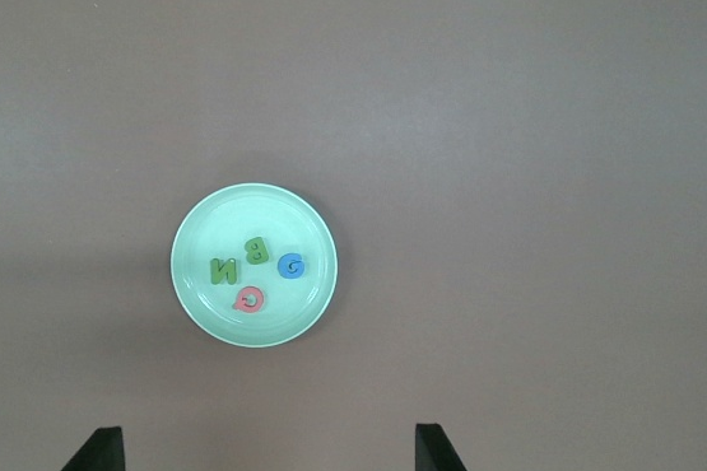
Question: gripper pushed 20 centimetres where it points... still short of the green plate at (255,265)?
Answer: yes

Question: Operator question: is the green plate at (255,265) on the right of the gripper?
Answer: no

